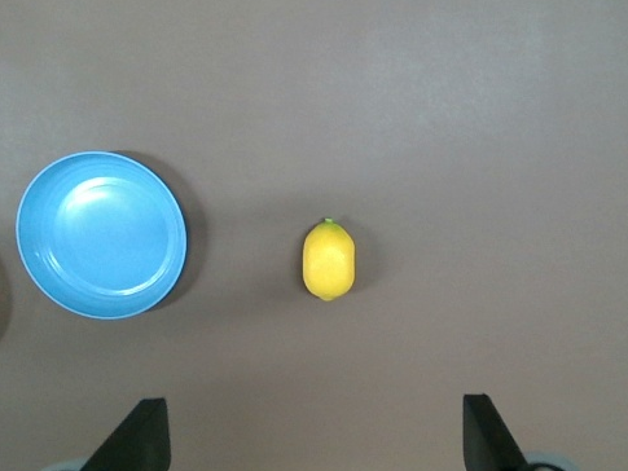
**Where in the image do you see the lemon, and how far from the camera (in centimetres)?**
(329, 260), 54.3 cm

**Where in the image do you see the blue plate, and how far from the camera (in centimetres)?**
(102, 233), 61.5 cm

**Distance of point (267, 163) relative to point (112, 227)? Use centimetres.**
approximately 20.2 cm

